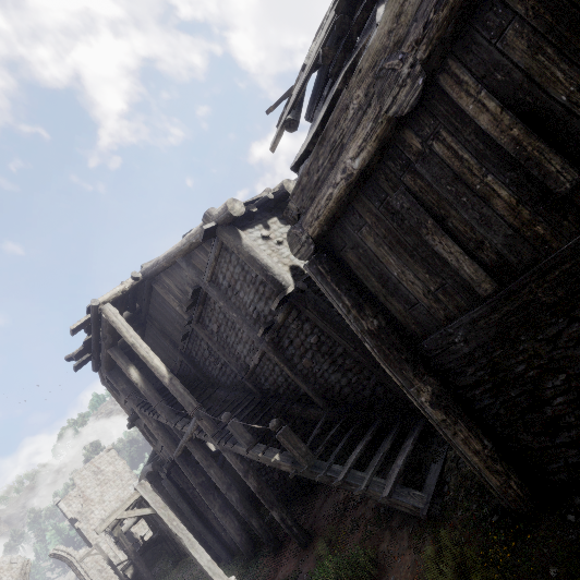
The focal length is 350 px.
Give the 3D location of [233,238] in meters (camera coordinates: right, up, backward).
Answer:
(-1.55, 1.41, -9.72)

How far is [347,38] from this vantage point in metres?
4.71

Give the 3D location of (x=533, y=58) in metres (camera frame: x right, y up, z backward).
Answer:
(2.07, 1.96, -2.99)

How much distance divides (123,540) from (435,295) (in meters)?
28.4

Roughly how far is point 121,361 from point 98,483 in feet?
94.2

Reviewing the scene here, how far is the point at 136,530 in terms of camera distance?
3285 centimetres

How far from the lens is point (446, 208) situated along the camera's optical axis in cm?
392

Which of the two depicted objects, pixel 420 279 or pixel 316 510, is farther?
pixel 316 510

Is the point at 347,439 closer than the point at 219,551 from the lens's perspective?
Yes

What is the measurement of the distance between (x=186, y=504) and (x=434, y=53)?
728 inches

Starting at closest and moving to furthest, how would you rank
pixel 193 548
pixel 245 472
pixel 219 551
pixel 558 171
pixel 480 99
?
1. pixel 558 171
2. pixel 480 99
3. pixel 193 548
4. pixel 245 472
5. pixel 219 551

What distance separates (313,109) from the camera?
9.37 meters

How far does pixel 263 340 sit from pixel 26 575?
35170 mm

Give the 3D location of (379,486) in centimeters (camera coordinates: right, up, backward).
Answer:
(185, -407, -705)

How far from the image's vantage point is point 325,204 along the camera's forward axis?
480cm

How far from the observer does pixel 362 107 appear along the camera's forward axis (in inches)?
160

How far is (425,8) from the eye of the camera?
3260mm

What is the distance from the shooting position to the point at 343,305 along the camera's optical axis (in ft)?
16.8

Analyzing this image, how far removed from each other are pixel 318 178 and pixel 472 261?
7.39 ft

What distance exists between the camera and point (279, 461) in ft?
29.3

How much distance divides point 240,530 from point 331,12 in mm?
16306

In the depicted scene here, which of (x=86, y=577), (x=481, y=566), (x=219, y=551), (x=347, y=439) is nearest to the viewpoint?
(x=481, y=566)

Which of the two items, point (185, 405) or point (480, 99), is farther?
point (185, 405)
